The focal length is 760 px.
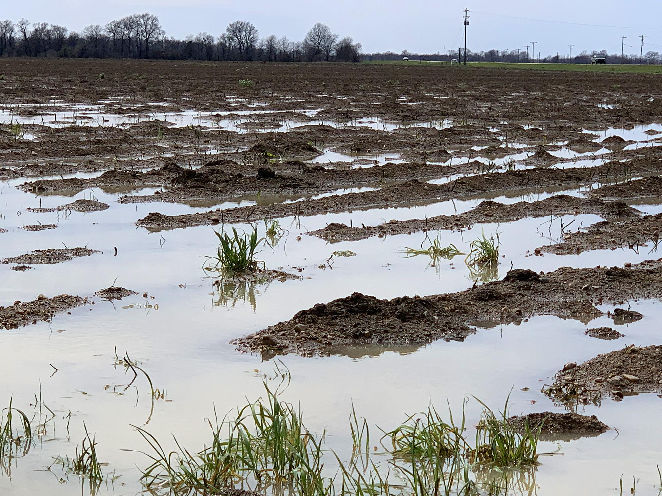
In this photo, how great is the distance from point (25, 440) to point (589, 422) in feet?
10.0

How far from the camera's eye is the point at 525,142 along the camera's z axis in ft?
56.4

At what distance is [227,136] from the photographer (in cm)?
1670

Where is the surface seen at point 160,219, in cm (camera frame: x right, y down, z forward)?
(-207, -35, 921)

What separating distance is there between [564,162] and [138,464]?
39.6 feet

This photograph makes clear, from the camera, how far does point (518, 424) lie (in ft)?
13.8

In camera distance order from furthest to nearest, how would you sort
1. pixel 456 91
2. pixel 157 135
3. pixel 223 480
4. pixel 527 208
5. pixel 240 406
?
1. pixel 456 91
2. pixel 157 135
3. pixel 527 208
4. pixel 240 406
5. pixel 223 480

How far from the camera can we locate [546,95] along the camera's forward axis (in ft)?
107

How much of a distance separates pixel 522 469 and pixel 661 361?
1.70m

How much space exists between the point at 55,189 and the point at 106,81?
96.5 feet

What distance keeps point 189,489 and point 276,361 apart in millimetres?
1687

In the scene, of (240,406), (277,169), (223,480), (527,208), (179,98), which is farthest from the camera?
(179,98)

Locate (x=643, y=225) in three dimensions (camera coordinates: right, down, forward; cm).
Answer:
(367, -26, 891)

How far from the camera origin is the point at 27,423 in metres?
4.00

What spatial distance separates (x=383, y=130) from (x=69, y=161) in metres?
8.01

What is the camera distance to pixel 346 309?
5785 millimetres

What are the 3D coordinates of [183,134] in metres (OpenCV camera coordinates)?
(-3.35, -2.60, 17.30)

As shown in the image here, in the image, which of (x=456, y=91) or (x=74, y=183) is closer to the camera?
(x=74, y=183)

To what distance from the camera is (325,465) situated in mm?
3836

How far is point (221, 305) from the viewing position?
637 centimetres

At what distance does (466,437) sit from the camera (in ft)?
13.6

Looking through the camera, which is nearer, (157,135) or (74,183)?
(74,183)

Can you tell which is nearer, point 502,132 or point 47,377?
point 47,377
